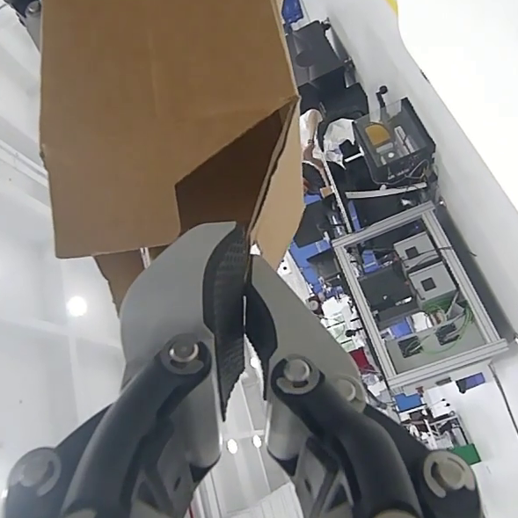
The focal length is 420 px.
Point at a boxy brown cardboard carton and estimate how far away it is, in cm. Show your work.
Pixel: (167, 84)
Edge pixels: (41, 64), (285, 47)
Span in pixels = √((285 − 41)² + (64 − 47)²) = 245 px
Physical span ≈ 7.7 cm
Depth = focal length × physical span ÷ span in pixels = 420 × 7.7 ÷ 245 = 13.2 cm
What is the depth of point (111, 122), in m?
0.124
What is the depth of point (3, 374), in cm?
474.3
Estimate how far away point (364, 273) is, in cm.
374.1
